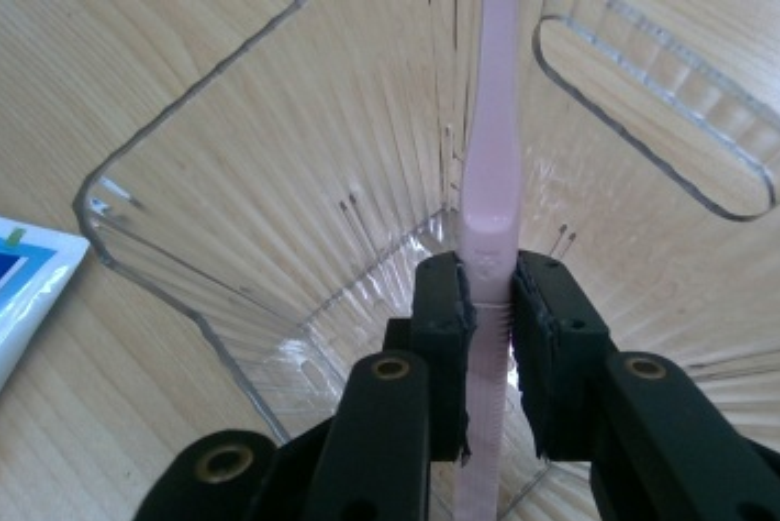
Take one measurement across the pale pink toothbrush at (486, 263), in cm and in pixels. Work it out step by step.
Real size ≈ 1.1 cm
Endpoints: (461, 262), (514, 265)
Size in pixels = √((514 - 461)² + (265 - 262)²) = 53 px
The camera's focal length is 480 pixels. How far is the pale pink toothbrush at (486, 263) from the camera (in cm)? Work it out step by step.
Depth = focal length × real size / size in pixels = 480 × 1.1 / 53 = 10.0 cm
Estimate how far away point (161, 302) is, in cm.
18.4
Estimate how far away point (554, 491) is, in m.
0.16
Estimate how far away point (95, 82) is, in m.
0.22
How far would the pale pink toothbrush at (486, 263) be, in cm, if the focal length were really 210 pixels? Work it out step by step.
Depth = focal length × real size / size in pixels = 210 × 1.1 / 53 = 4.4 cm
